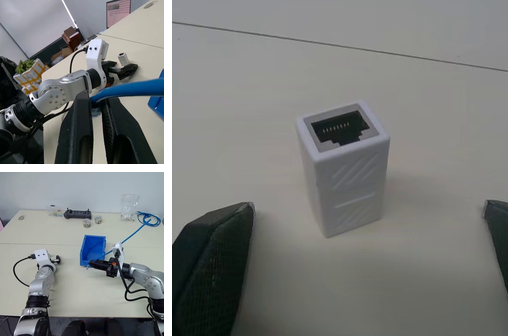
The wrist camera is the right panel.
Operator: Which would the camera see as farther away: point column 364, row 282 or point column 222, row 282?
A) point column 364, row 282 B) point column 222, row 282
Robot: A
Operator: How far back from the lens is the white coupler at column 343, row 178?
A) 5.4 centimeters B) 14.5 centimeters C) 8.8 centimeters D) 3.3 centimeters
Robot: C
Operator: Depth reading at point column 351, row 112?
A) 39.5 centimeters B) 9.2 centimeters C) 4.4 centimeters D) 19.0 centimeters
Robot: B
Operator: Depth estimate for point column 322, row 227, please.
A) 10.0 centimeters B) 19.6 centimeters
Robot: A
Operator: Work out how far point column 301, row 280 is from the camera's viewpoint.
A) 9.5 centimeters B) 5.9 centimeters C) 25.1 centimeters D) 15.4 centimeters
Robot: A
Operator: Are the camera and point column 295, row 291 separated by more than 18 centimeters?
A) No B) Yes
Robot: A
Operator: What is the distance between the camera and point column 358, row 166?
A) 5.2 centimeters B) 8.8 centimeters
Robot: B
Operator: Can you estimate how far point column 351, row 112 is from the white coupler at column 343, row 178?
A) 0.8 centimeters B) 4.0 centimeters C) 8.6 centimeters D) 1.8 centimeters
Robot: D
